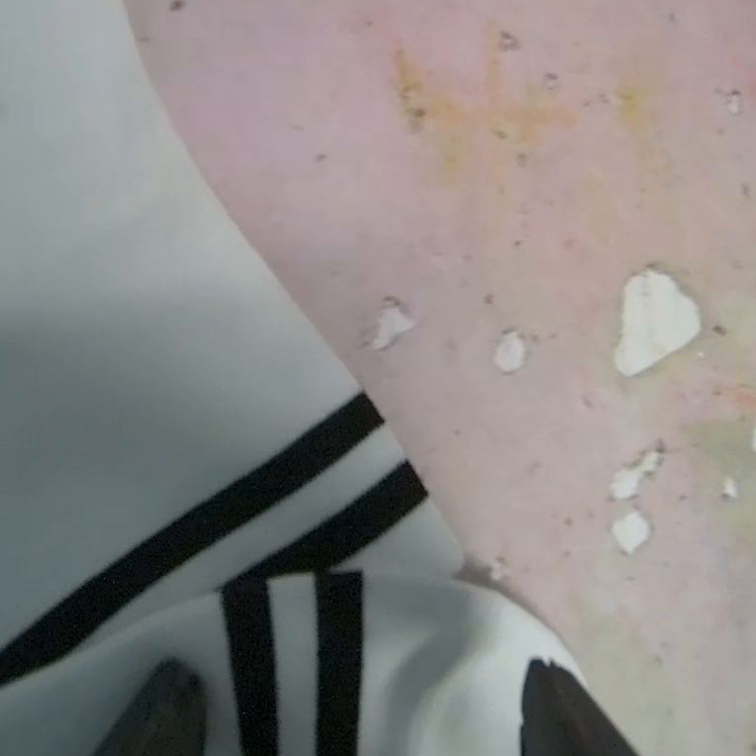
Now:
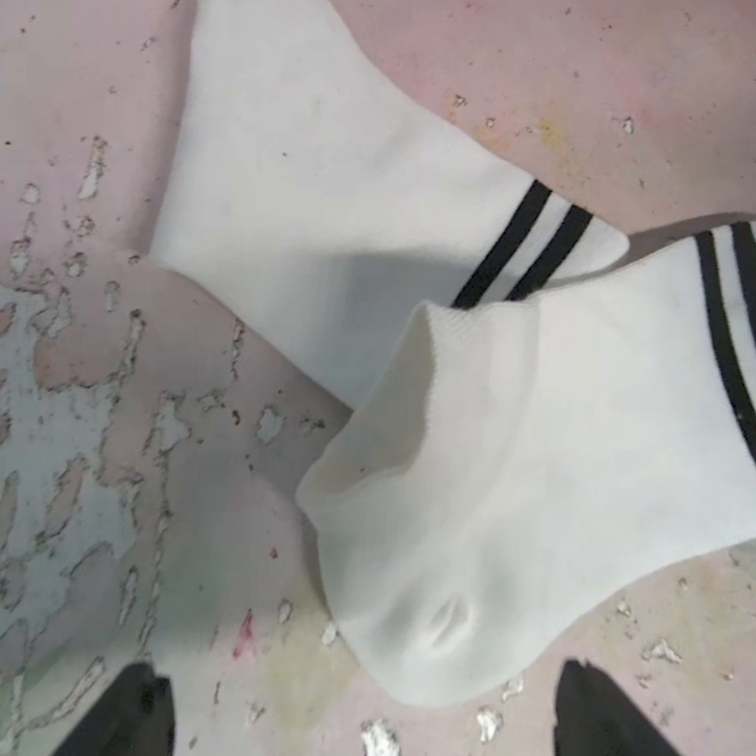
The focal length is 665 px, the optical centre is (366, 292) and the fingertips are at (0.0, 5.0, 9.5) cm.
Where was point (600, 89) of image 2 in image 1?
[702, 44]
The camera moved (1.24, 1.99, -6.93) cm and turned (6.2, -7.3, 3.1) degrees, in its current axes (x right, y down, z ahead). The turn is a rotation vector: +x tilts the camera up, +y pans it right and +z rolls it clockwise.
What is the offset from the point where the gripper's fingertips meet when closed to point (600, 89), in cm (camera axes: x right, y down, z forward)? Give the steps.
Match in image 1: (702, 44)
Lens distortion: small
With the camera's turn undone = (702, 44) rotated by (-6.2, 7.3, -3.1) degrees = (788, 88)
Shift in x = 788 - 600 = 188 px
Pixels from centre = 788 - 366 = 422 px
Depth = (focal length × move right - pixels from centre × move ahead) / shift = (665 × 1.24 - 422 × (-6.93)) / 188 = (824.6 - (-2924.46)) / 188 = 3749.06 / 188 = 19.9 cm
Right of the camera ≈ 7.0 cm
Down from the camera ≈ -5.7 cm
From the fingertips = (right, down, depth) - fingertips = (7.0, -5.7, 19.9) - (0.0, 5.0, 9.5) = (7.0, -10.7, 10.4) cm
Would the fingertips close on that exact spot? no
